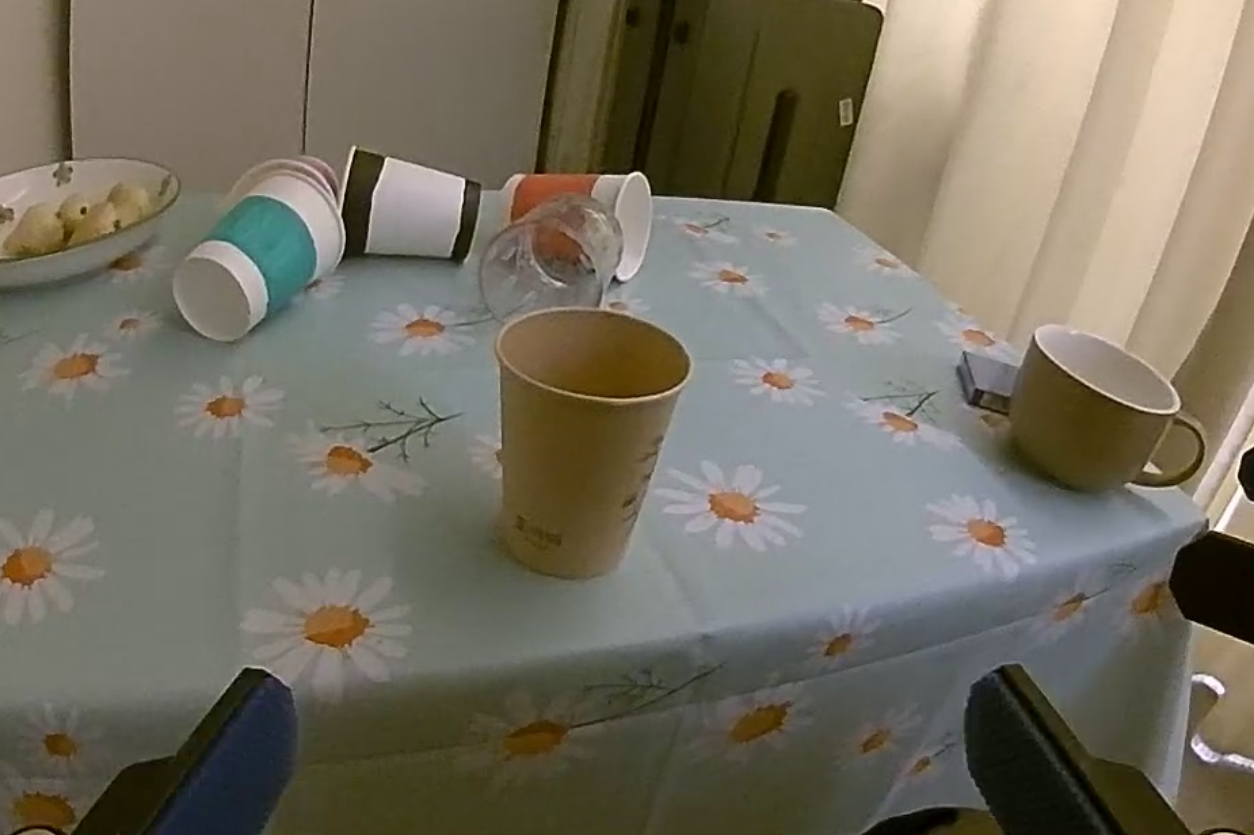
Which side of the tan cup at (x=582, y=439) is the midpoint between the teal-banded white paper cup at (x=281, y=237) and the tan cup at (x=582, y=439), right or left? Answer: left
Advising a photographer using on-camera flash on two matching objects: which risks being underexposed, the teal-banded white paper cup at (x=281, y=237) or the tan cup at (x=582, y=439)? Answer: the teal-banded white paper cup
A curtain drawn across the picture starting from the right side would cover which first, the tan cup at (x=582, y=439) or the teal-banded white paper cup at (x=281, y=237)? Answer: the tan cup
